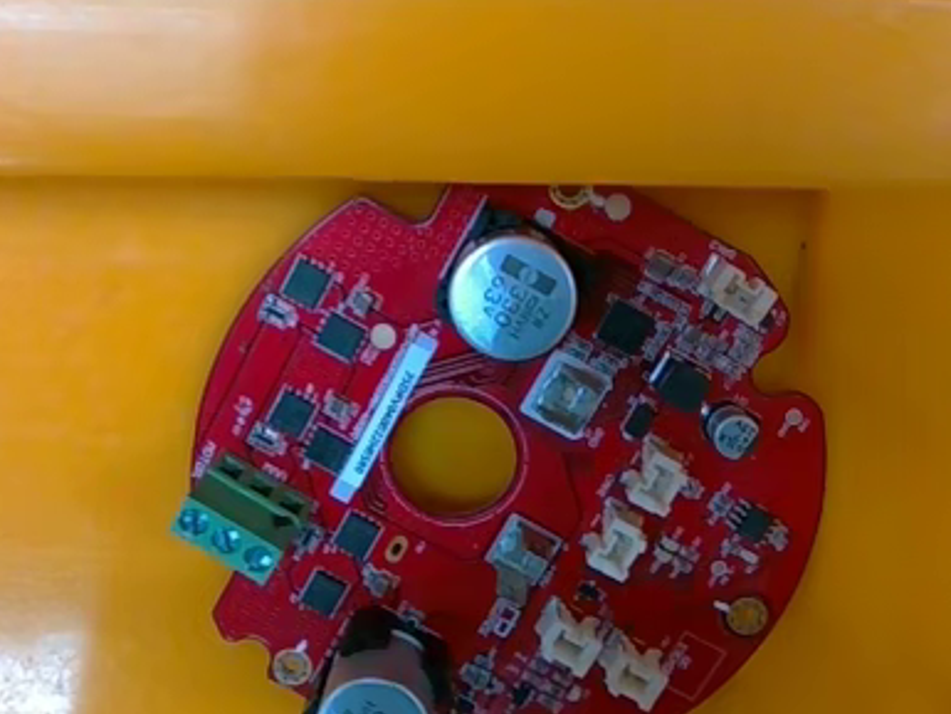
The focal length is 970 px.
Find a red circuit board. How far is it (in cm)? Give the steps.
Location: (680, 601)
Edges: (275, 478), (823, 478)
Span in the image = 823 - 275 = 548 px
Physical span: about 7.9 cm
Depth = focal length * physical span / span in the image = 970 * 7.9 / 548 = 14.0 cm
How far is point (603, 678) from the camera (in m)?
0.145
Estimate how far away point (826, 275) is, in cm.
14.0
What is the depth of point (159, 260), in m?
0.137
